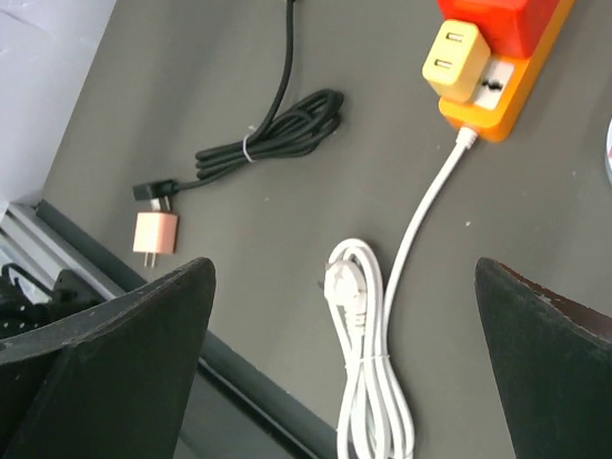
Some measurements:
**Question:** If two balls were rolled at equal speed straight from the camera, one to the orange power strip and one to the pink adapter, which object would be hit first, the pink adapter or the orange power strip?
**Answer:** The orange power strip.

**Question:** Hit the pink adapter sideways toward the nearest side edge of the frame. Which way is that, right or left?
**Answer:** Left.

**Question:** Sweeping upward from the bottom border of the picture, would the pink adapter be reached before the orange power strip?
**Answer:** Yes.

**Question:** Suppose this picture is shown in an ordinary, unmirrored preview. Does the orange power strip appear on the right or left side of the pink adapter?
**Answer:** Right.

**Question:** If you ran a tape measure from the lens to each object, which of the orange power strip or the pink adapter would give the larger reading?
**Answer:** The pink adapter.

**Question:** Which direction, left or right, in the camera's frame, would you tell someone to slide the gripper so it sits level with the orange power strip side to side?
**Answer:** Right.

